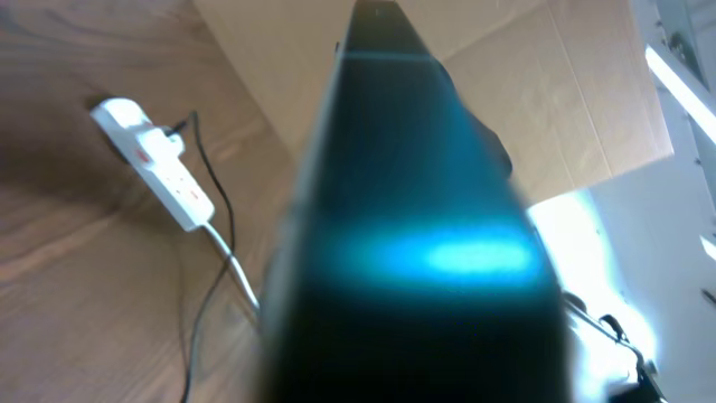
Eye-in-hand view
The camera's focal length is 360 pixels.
- Guess how far point (543, 88) is from the lens. In cm, please. Answer in a sentence.
- Along the camera's viewing axis, point (543, 88) is 76.4 centimeters out.
- Next: point (112, 232) or point (611, 125), which is closer to the camera? Answer in a sentence.
- Out of point (112, 232) and point (611, 125), closest to the camera is point (112, 232).
- What's the range from the camera to point (161, 46), in cm? Answer in a sentence.
- Point (161, 46) is at a depth of 67.1 centimeters.
- I'm trying to figure out if point (156, 270) or point (697, 180) is closer to the camera. Which? Answer in a sentence.
- From the camera's viewpoint, the closer of point (156, 270) and point (697, 180) is point (156, 270).
- Distance between point (543, 88) and point (161, 46) please
In cm, please. Answer in a sentence.
- The distance from point (543, 88) to point (161, 46) is 76.4 centimeters.
- please estimate depth for point (148, 224)
In cm, please. Answer in a sentence.
- The scene depth at point (148, 224) is 49.1 centimeters.
- how far apart point (148, 224) and point (611, 125)
In cm, please. Answer in a sentence.
- The segment joining point (148, 224) and point (611, 125) has a length of 88.7 centimeters.
